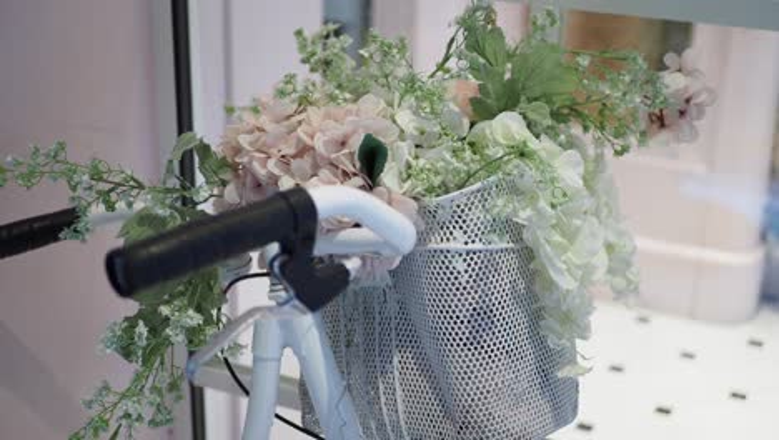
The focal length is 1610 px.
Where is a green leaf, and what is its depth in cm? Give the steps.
Pixel: (543, 74)
Edges: (515, 57), (573, 90)
Size in the image = sqrt((573 - 515)^2 + (90 - 57)^2) = 67 px
Actual size ≈ 4.8 cm
Depth = focal length * actual size / size in the image = 1610 * 4.8 / 67 = 115.3 cm
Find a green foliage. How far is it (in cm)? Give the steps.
Pixel: (372, 157)
Edges: (370, 134), (375, 184)
Size in the image = sqrt((375 - 370)^2 + (184 - 134)^2) = 50 px
Actual size ≈ 3.3 cm
Depth = focal length * actual size / size in the image = 1610 * 3.3 / 50 = 106.3 cm
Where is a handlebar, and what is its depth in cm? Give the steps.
Pixel: (257, 234)
Edges: (107, 264), (406, 220)
Size in the image = sqrt((406 - 107)^2 + (264 - 220)^2) = 302 px
Actual size ≈ 17.8 cm
Depth = focal length * actual size / size in the image = 1610 * 17.8 / 302 = 94.9 cm
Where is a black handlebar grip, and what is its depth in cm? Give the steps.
Pixel: (203, 242)
Edges: (109, 277), (312, 202)
Size in the image = sqrt((312 - 109)^2 + (277 - 202)^2) = 216 px
Actual size ≈ 12.3 cm
Depth = focal length * actual size / size in the image = 1610 * 12.3 / 216 = 91.7 cm
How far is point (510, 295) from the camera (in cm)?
113.5
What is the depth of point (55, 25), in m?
1.50
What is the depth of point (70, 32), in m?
1.50
